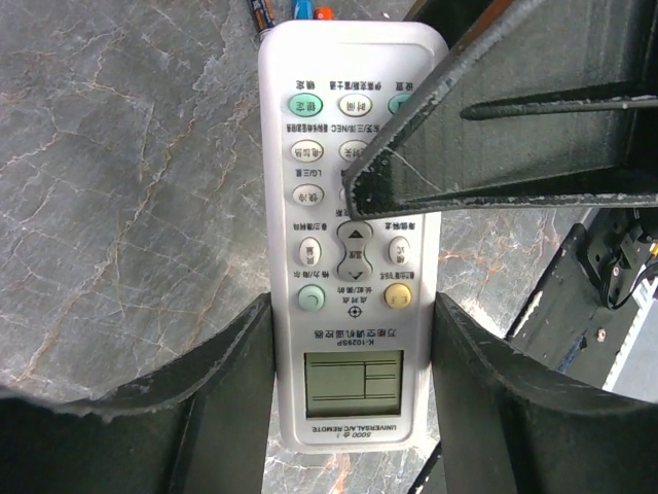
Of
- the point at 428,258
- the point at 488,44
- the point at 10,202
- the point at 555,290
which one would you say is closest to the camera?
the point at 488,44

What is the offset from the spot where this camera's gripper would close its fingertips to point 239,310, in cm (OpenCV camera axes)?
(-5.3, 1.2, 7.4)

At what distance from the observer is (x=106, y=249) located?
0.197m

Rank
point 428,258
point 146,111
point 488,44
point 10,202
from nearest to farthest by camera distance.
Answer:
point 488,44 < point 428,258 < point 10,202 < point 146,111

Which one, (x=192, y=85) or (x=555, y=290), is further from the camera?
(x=555, y=290)

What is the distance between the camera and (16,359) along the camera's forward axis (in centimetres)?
18.1

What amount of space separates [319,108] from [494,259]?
0.233 meters

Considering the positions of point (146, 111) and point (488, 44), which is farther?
point (146, 111)

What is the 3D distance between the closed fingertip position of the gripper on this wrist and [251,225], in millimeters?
96

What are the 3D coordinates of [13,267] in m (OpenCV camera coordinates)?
(-0.123, 0.008, 0.182)

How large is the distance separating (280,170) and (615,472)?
94 mm

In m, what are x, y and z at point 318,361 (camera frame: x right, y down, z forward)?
(-0.003, 0.033, 0.130)

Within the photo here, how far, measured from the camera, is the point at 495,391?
0.231 ft

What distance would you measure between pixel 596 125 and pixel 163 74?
0.605 ft

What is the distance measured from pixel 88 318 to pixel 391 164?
15.4 centimetres

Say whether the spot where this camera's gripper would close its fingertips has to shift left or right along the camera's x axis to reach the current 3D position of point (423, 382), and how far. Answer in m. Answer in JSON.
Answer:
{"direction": "right", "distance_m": 0.020}

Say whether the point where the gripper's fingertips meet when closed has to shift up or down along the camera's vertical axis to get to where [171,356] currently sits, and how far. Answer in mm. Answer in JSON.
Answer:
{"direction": "down", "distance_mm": 31}

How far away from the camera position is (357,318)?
127 mm

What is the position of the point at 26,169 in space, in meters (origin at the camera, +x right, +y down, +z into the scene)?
(-0.121, -0.031, 0.185)

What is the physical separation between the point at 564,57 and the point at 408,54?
0.036 metres

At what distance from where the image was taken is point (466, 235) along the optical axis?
0.295 m

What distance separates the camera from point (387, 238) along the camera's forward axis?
12.1cm

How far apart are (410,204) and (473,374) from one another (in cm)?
4.4

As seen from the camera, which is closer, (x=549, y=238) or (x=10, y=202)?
(x=10, y=202)

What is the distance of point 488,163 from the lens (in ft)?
0.347

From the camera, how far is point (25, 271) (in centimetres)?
18.4

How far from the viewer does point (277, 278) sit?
0.124m
